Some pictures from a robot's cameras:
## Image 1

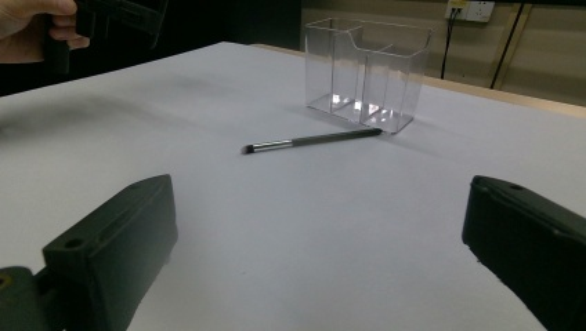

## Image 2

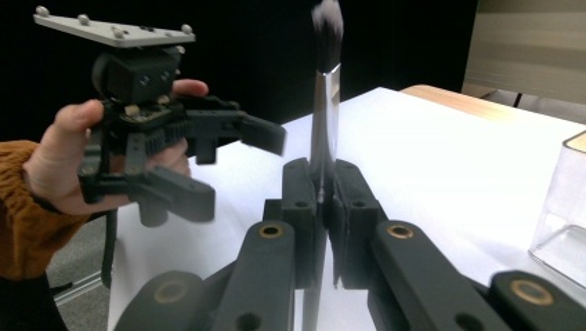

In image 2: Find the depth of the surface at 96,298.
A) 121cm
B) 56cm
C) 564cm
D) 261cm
A
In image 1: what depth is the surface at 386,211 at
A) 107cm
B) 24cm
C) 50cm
B
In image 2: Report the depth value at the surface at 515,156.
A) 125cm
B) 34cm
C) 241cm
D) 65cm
B
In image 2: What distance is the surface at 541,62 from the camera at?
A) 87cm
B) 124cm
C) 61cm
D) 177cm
B
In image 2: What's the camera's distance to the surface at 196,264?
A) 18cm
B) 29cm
B
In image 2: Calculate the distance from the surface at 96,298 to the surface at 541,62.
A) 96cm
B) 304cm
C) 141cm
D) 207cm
D
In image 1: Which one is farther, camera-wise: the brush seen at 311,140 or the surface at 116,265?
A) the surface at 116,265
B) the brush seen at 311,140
B
